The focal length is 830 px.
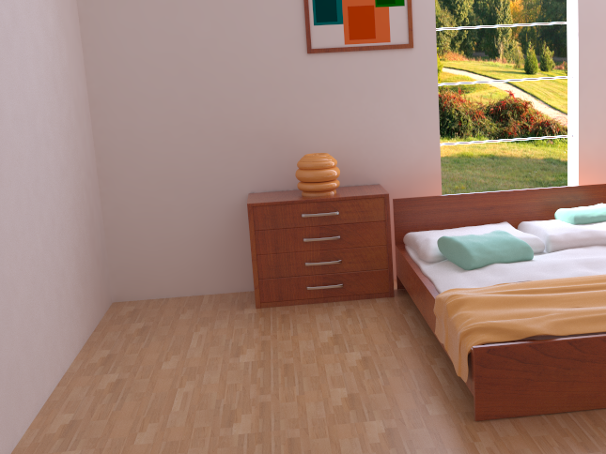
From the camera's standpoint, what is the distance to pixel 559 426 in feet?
9.89

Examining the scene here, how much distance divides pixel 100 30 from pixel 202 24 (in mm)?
587

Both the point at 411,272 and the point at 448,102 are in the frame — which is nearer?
the point at 411,272

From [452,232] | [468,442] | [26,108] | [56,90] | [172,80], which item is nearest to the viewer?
[468,442]

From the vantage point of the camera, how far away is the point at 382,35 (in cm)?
501

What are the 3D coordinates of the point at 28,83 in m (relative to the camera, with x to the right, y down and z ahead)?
(-1.21, -0.64, 3.82)

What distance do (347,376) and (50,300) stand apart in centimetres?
139

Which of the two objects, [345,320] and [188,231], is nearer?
[345,320]

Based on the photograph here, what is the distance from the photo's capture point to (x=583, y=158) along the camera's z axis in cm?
520

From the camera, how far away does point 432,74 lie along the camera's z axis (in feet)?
16.6

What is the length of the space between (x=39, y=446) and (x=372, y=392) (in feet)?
4.32

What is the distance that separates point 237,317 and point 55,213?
118 centimetres

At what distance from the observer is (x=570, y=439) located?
9.52 ft

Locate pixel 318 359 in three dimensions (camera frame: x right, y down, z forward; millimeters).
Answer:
(77, 628, 3933)

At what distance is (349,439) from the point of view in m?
3.06

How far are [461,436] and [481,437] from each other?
0.07 metres

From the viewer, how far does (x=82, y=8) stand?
4.93 m

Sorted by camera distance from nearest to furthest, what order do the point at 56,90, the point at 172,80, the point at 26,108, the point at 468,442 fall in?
the point at 468,442 → the point at 26,108 → the point at 56,90 → the point at 172,80

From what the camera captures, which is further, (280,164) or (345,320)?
(280,164)

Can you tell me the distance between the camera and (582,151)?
519 centimetres

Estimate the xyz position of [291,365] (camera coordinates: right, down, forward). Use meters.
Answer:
(-0.05, 0.65, 3.89)

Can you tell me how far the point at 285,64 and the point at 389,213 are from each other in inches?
43.5

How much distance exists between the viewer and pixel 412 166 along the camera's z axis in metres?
5.17
